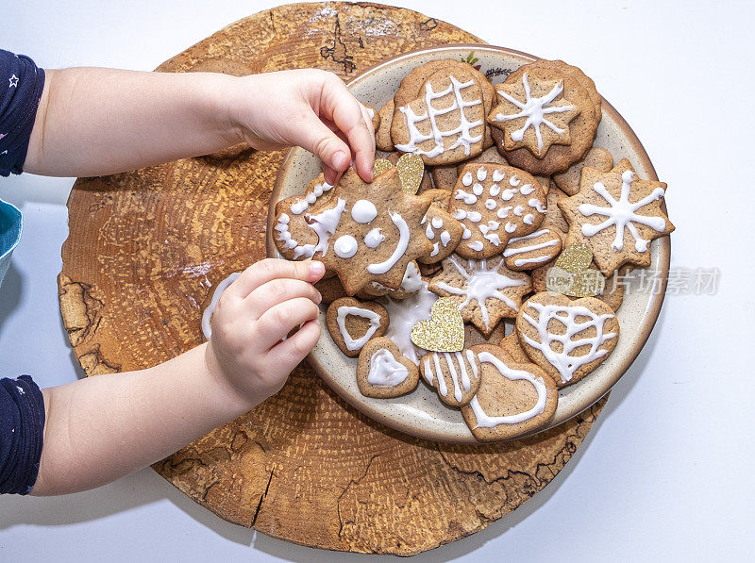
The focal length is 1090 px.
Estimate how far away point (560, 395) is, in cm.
72.9
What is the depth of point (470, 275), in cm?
73.8
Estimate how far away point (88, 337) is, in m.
0.758
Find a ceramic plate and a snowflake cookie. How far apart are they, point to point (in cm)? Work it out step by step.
Ceramic plate: at (423, 398), depth ~ 73.2 cm
Snowflake cookie: at (616, 216), depth ~ 72.9 cm
Difference across the image ~ 17.8 cm
Depth difference = 73.2 - 72.9 = 0.3 cm
Straight-line distance = sqrt(difference across the image**2 + depth difference**2) = sqrt(17.8**2 + 0.3**2) = 17.8 cm
